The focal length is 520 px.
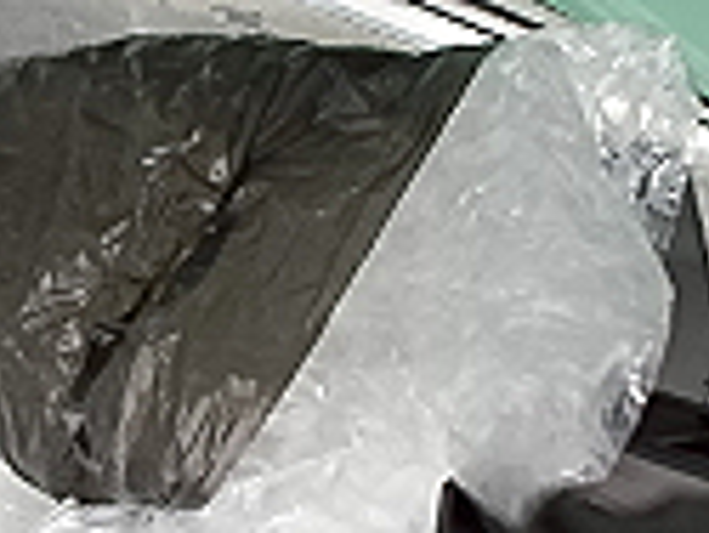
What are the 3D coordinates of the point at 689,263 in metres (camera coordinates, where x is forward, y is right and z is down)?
(0.583, 0.394, -0.003)

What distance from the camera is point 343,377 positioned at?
0.138 meters

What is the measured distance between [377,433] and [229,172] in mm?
94

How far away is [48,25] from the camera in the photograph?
2.060ft

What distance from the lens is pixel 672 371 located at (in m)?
0.544

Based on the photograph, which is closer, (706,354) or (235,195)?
(235,195)

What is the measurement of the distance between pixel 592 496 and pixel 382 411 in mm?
66

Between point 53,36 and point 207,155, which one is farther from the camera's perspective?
point 53,36

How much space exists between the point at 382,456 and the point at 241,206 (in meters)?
0.086

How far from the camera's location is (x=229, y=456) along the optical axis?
142 millimetres

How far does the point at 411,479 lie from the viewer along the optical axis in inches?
5.30

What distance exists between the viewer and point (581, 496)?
0.426ft

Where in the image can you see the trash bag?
[178,269]

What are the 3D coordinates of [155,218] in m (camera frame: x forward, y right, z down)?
(0.170, -0.064, -0.016)

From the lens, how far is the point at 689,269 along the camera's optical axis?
1.903 feet

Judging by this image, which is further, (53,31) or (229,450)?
(53,31)

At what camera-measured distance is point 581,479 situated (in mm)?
135

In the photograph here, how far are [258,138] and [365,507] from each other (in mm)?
116
